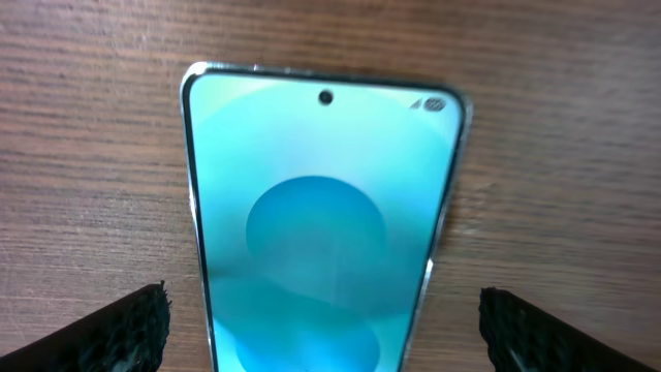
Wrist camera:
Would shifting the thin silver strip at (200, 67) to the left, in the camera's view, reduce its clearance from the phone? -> No
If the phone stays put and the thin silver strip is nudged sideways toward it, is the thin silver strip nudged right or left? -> Right
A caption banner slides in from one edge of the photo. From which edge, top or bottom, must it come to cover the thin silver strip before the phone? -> Top
